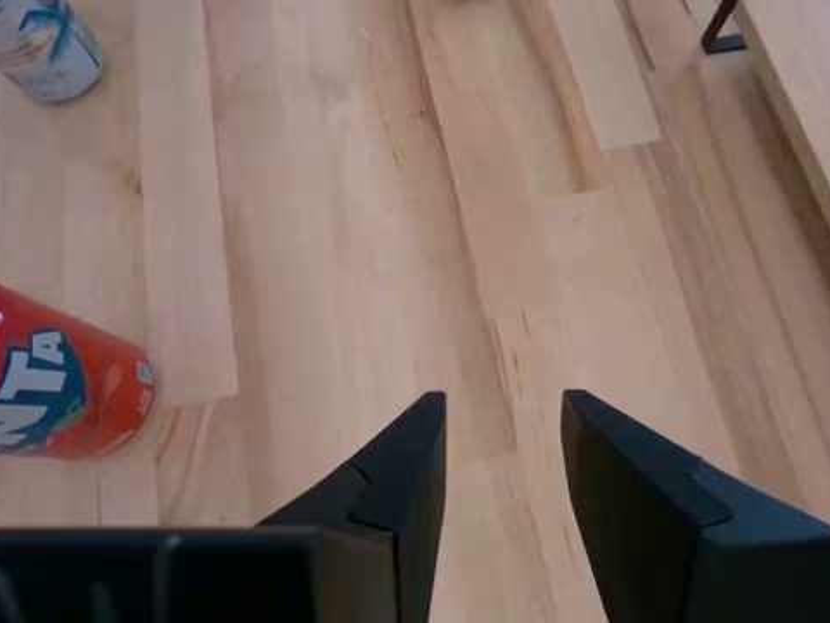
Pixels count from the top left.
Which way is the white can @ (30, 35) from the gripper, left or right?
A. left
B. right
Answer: A
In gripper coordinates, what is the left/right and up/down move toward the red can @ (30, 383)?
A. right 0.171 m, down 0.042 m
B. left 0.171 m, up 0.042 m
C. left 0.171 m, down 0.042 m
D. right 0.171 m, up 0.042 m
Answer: C
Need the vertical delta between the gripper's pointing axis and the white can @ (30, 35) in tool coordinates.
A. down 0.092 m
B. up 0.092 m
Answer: B
